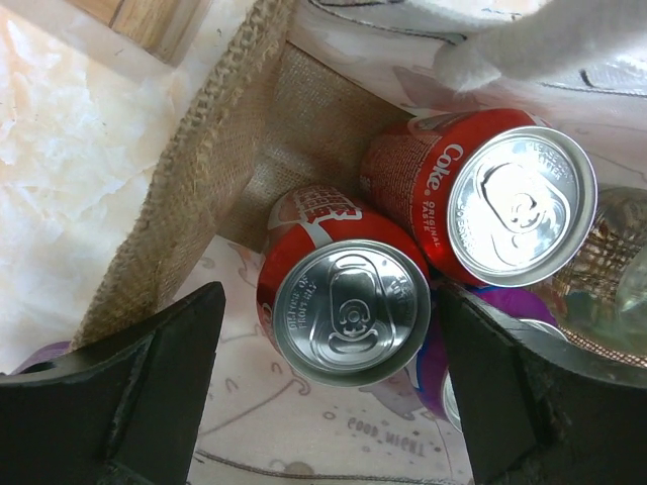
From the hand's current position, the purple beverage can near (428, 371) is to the right.
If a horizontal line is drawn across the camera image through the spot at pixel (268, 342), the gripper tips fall above it.
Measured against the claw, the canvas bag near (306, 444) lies left.
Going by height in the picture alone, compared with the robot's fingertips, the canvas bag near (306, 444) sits lower.
